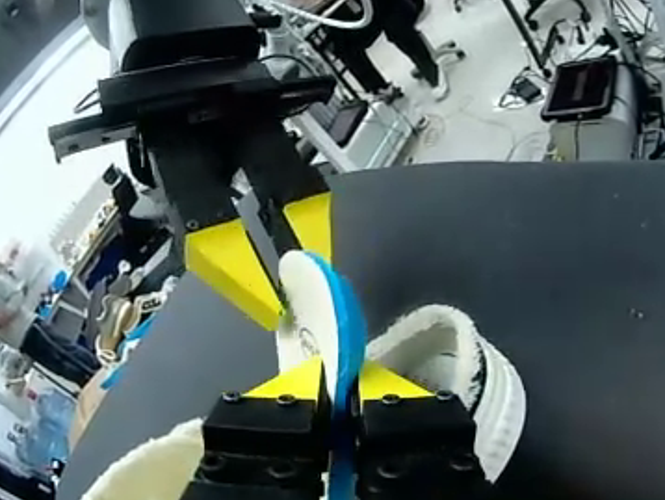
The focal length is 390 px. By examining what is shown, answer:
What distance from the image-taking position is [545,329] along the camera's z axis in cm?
17.0

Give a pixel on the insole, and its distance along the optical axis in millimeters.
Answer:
[339, 320], 101 millimeters

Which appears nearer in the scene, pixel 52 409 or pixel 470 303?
pixel 470 303

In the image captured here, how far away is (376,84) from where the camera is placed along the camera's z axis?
235.4 centimetres

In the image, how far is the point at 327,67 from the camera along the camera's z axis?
6.413 feet

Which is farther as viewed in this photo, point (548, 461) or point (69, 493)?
point (69, 493)

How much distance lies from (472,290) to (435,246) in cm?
5.2

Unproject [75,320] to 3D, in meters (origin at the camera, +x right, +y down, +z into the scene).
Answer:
(-2.646, 0.781, 3.389)

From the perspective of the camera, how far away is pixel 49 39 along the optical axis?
3.11m

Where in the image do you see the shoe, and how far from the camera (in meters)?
(459, 355), 0.144 meters

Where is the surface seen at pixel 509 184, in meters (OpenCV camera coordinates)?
(0.120, -0.043, 0.245)

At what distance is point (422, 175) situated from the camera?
32.2 cm

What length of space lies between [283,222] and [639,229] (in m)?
0.18

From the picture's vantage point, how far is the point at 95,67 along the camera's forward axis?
3.60 meters

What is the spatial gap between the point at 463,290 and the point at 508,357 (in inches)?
2.19

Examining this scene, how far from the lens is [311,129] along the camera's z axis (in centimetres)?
143.0

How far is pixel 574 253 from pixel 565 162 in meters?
0.07

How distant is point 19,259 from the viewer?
3.37 m

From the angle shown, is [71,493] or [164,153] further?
[71,493]
